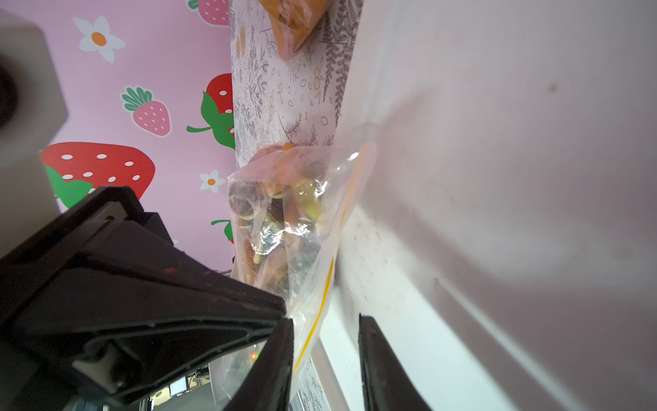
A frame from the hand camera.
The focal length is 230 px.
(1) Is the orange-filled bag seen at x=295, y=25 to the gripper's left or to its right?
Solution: left
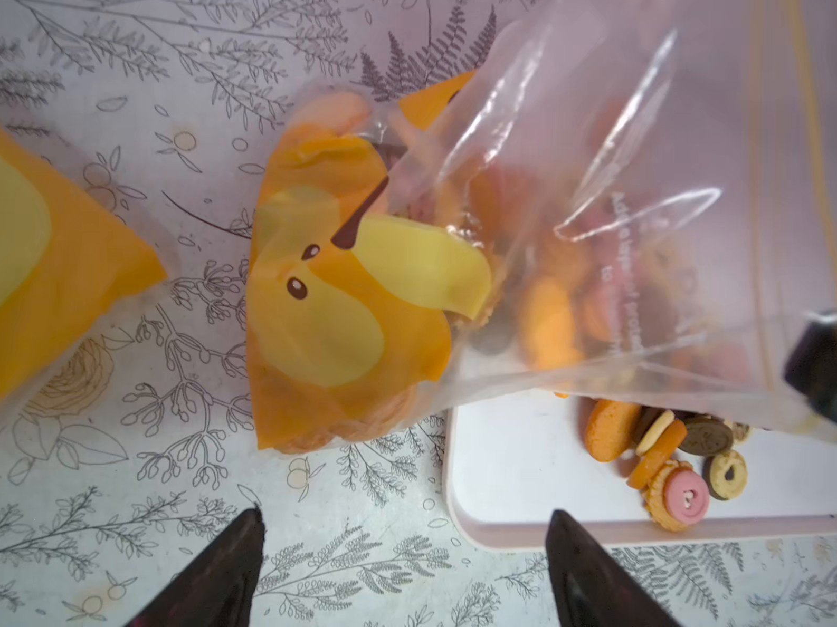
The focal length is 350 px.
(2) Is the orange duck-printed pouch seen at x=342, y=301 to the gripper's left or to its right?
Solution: left
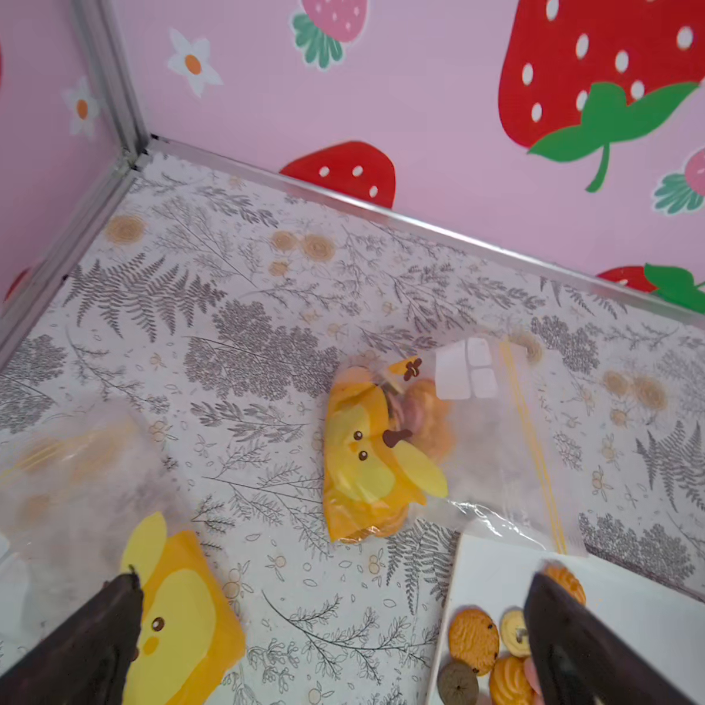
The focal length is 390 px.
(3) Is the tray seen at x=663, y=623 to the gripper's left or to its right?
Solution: right
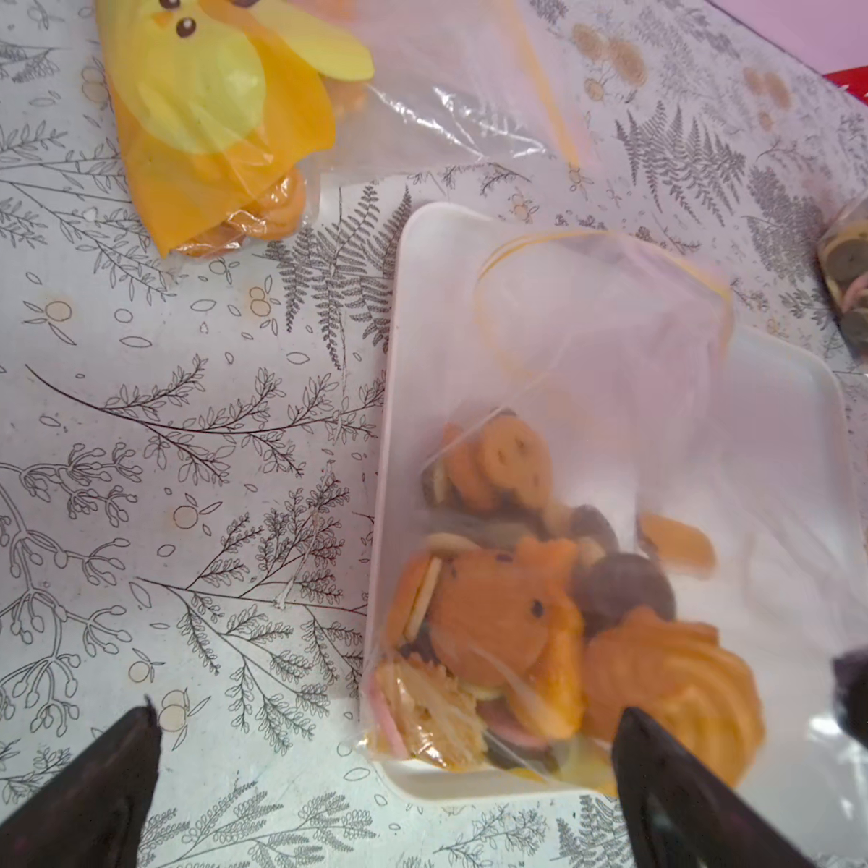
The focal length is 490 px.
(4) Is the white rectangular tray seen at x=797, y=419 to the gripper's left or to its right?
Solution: right
